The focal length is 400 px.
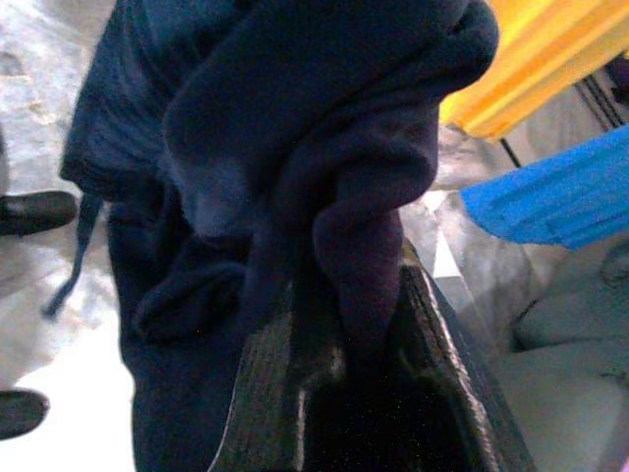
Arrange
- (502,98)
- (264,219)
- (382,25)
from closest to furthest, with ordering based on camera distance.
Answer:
(382,25), (264,219), (502,98)

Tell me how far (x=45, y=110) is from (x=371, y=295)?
89.7 centimetres

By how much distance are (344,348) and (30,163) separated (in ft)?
2.75

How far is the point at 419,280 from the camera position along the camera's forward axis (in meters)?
0.07

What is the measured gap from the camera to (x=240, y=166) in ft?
0.26

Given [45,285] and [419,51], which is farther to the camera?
[45,285]

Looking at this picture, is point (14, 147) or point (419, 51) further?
point (14, 147)

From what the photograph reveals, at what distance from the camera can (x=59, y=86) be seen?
2.567 ft

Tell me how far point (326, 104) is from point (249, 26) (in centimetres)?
1.9

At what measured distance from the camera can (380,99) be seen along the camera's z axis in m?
0.07

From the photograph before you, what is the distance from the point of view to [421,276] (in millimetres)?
66

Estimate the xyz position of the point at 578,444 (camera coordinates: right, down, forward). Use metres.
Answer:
(0.358, 0.292, 0.542)

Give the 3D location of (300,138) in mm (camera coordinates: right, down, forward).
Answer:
(-3, -16, 71)

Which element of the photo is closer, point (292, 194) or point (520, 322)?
point (292, 194)

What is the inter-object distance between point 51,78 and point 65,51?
7.4 cm

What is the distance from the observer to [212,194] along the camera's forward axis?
0.09 meters

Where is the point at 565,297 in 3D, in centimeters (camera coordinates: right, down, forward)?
(61.5, 16.5, 97.6)

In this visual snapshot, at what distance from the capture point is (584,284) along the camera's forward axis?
965mm

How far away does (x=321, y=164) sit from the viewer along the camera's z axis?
0.07 m

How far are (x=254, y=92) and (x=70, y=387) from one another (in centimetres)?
71.9

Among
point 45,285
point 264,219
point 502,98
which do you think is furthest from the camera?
point 502,98

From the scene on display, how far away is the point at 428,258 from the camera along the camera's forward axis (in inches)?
40.72

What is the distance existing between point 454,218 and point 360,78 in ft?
3.69
